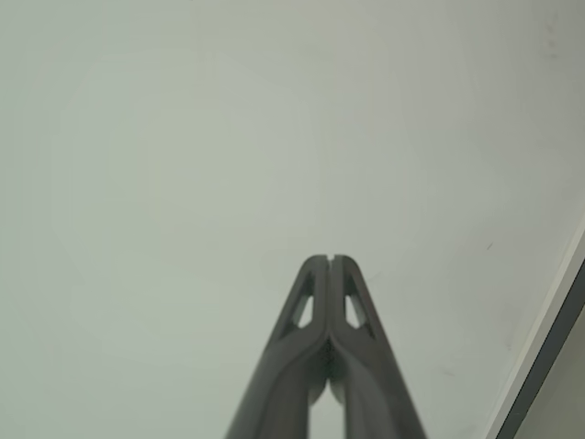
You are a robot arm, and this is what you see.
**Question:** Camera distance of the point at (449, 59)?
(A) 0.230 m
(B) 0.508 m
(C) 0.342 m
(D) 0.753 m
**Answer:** (B)

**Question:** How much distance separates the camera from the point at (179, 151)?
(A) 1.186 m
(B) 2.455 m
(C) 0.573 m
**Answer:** (C)

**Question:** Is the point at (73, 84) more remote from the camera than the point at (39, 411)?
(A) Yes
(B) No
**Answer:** (B)

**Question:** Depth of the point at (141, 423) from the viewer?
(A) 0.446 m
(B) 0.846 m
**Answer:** (B)

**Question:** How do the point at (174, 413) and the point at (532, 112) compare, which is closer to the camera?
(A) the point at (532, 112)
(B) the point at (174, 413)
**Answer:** (A)

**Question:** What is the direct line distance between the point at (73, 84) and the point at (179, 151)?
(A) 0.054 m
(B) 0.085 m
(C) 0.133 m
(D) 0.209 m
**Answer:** (C)

